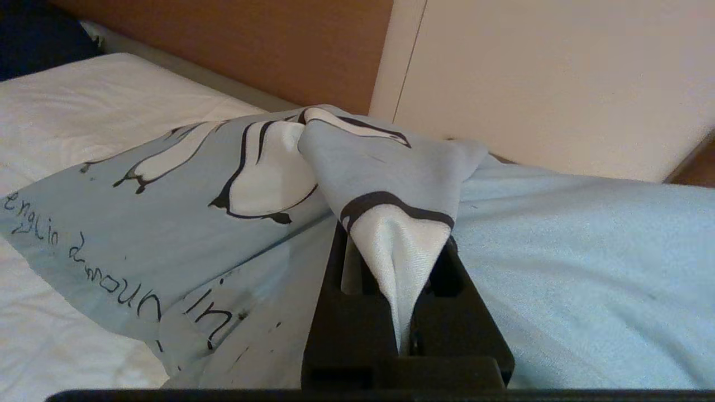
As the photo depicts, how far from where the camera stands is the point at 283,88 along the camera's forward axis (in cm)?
87.8

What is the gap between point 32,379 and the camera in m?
0.447

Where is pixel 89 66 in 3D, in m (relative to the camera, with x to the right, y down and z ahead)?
(-0.625, -0.319, 0.837)

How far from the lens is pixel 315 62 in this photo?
0.806 meters

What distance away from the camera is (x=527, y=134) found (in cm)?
72.1

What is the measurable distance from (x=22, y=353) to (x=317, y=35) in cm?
72.0

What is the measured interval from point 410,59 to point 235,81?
1.514ft

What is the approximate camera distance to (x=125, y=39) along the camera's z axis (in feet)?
3.293

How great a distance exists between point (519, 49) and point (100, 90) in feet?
2.834

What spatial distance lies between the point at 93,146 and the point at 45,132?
0.094m

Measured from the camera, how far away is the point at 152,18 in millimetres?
929

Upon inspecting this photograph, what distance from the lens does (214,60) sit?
2.995 feet

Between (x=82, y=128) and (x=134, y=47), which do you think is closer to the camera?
(x=82, y=128)

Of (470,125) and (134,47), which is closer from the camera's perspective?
(470,125)

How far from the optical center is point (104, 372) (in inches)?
18.47

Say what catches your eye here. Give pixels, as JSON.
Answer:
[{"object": "penguin pillow", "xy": [167, 223]}]

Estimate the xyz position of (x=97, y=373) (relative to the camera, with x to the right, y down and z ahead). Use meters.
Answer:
(-0.337, 0.221, 0.465)

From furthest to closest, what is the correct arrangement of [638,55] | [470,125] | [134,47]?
[134,47] → [470,125] → [638,55]
